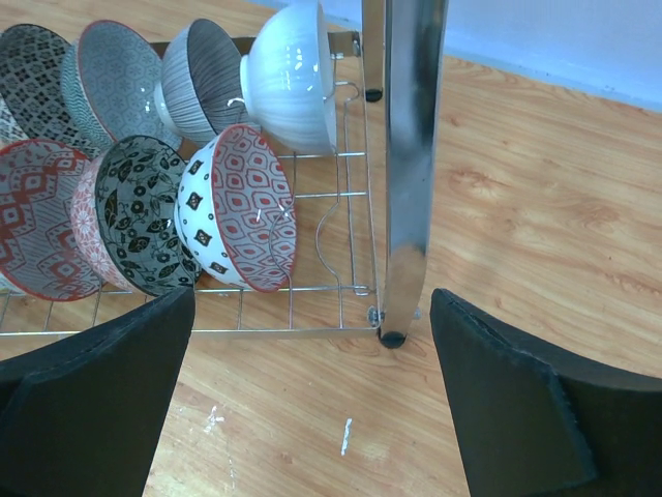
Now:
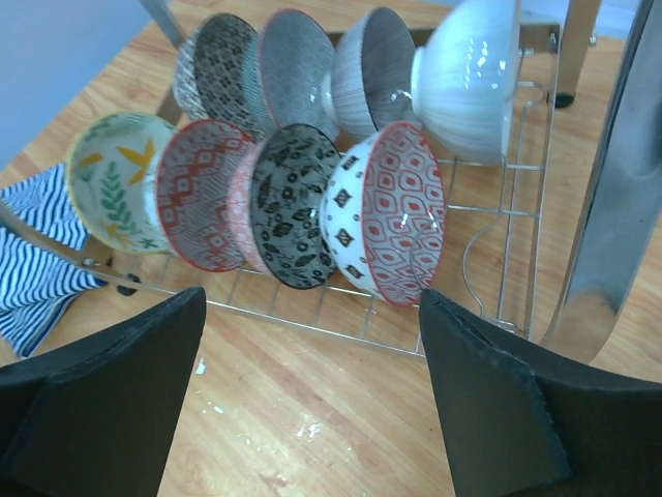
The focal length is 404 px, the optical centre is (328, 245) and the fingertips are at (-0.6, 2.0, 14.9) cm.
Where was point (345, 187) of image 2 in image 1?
[195, 190]
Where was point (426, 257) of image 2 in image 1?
[284, 245]
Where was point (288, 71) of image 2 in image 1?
[114, 84]
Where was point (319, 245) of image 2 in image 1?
[180, 253]
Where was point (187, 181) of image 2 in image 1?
[16, 210]
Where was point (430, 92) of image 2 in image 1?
[260, 96]
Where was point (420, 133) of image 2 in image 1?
[258, 133]
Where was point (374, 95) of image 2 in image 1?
[210, 103]
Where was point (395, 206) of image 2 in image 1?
[248, 203]
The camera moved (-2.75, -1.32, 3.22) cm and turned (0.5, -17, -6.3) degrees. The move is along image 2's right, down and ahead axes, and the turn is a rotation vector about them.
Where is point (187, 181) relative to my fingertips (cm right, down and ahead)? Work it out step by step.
In image 1: (16, 210)
Lens distortion: too large to triangulate
Estimated depth ~ 34.4 cm
Right of the camera = (x - centre x) * depth / focal length = (187 - 328) * 34.4 / 404 = -12.0 cm
Down from the camera = (y - centre y) * depth / focal length = (181 - 245) * 34.4 / 404 = -5.4 cm
Offset = (right, down, depth) - fingertips = (-12.0, -5.4, 34.4) - (-0.6, 2.0, 14.9) = (-11.4, -7.4, 19.5) cm
Is that point where the fingertips would close? no
